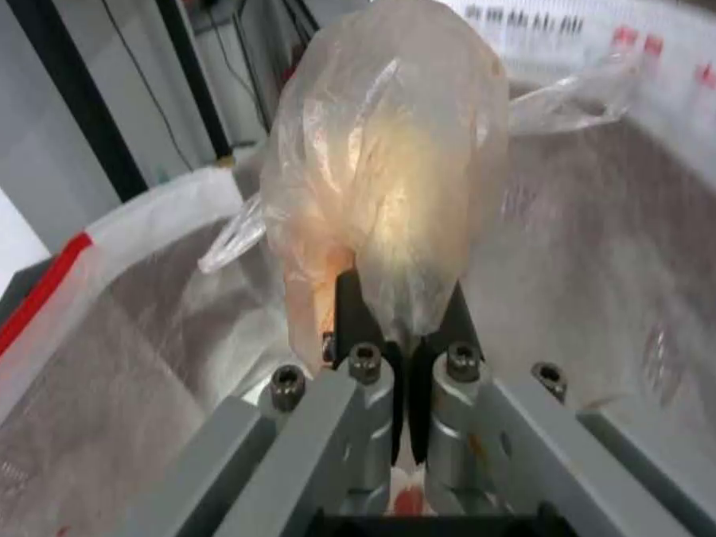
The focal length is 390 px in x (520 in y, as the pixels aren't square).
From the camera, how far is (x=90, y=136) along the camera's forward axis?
690 millimetres

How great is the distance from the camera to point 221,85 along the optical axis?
1.614 m

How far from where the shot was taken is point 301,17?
2.269m

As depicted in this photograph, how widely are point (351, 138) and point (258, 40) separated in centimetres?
197.3

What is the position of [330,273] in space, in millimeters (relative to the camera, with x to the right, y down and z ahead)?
(-9, 1, 131)

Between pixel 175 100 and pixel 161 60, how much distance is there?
0.090 m

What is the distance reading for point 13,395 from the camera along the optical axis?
186mm

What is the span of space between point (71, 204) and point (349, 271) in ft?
2.589

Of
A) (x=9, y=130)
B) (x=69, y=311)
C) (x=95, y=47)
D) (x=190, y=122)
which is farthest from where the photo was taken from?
(x=190, y=122)

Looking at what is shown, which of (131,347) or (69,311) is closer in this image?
(69,311)

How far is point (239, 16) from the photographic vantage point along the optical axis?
1.628m

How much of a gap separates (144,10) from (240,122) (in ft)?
2.215

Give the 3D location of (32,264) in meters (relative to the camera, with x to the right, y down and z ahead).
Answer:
(-0.557, -0.005, 0.662)

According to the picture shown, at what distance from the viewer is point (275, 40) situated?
2232 mm

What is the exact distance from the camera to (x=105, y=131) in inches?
27.33

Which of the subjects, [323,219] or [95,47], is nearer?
[323,219]

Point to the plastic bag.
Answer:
(386,159)

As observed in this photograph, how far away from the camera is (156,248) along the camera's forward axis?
0.791ft
